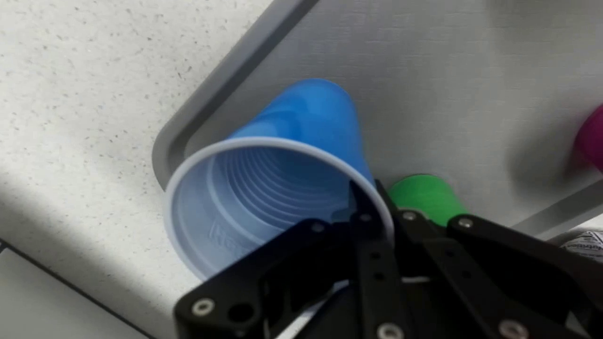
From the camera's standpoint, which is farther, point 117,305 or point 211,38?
point 117,305

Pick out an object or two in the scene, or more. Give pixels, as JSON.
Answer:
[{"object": "blue cup", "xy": [282, 174]}]

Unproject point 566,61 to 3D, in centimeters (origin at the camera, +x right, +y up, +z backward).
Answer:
(17.5, 6.9, -22.9)

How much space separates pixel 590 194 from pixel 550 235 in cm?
4.8

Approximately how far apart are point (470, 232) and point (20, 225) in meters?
0.389

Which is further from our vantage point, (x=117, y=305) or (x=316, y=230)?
(x=117, y=305)

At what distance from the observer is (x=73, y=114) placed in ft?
0.849

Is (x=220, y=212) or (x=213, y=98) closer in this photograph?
(x=220, y=212)

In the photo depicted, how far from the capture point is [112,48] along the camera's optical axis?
23.0cm

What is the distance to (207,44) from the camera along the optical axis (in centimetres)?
22.8

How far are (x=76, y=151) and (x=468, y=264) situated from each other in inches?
11.72

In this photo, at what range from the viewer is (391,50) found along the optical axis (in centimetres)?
22.7

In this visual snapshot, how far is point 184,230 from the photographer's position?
149mm

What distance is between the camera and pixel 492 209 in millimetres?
307

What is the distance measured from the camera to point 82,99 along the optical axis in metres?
0.252

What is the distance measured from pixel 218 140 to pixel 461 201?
213 mm

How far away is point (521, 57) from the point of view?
0.228 m

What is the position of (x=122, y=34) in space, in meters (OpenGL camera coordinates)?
(-0.119, 0.086, -0.225)
